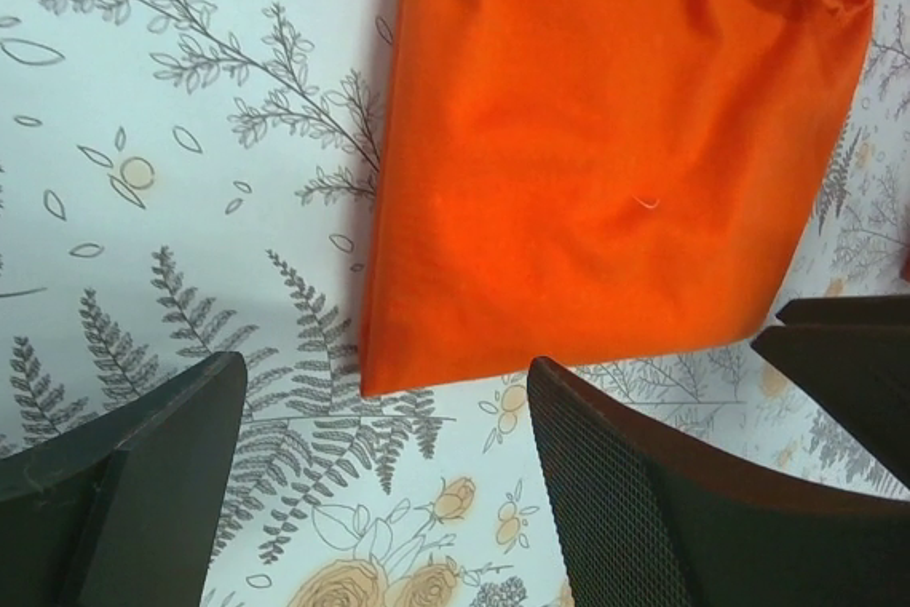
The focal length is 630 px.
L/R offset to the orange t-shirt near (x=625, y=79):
Right by 8 centimetres
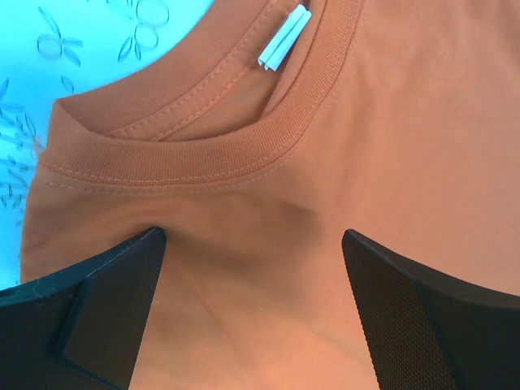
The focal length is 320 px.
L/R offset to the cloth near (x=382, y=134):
Right by 7 centimetres
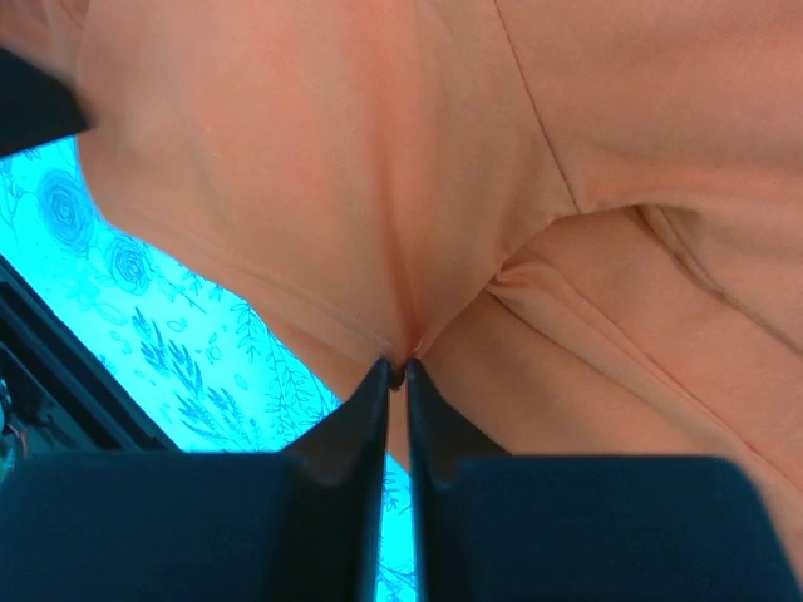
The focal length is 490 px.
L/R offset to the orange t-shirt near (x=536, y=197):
Right by 4 centimetres
